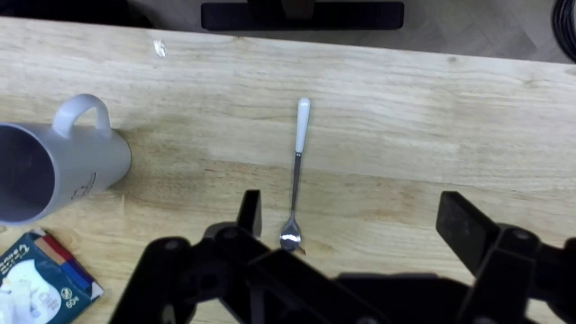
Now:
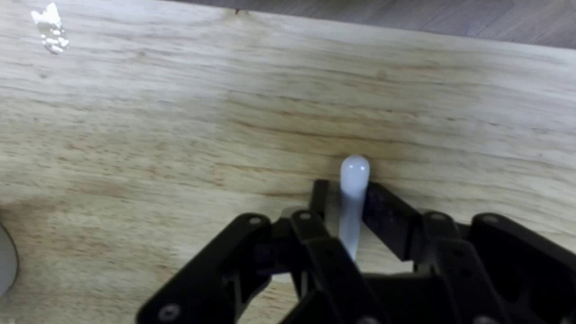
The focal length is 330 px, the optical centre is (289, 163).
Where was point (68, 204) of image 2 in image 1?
[159, 128]
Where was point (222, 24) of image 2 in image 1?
[232, 42]
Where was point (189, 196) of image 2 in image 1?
[216, 121]
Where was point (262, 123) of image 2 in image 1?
[250, 85]
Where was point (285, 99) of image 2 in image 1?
[259, 73]
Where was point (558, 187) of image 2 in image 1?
[383, 108]
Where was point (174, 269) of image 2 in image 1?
[208, 160]
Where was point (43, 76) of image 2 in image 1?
[154, 67]
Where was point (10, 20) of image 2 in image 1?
[143, 44]
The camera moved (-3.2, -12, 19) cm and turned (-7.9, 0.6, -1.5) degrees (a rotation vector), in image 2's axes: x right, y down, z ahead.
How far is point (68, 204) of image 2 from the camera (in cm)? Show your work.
Same point in image 1: (159, 128)
Lens distortion: small
Corrected for the turn = (159, 128) rotated by (7.9, -0.6, 1.5) degrees = (153, 77)
Disparity in y = 77 - 204 = -127 px
Pixels from centre = 77 - 163 = -86 px
Depth = (focal length * move down - pixels from centre * move ahead) / disparity = (330 * (-12) - (-86) * 19) / (-127) = (-3960 - (-1634)) / (-127) = -2326 / (-127) = 18.3 cm
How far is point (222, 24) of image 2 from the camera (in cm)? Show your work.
Same point in image 1: (232, 42)
Lens distortion: small
Corrected for the turn = (232, 42) rotated by (7.9, -0.6, 1.5) degrees = (229, -15)
Disparity in y = -15 - 24 = -39 px
Pixels from centre = -15 - 163 = -178 px
Depth = (focal length * move down - pixels from centre * move ahead) / disparity = (330 * (-12) - (-178) * 19) / (-39) = (-3960 - (-3382)) / (-39) = -578 / (-39) = 14.8 cm
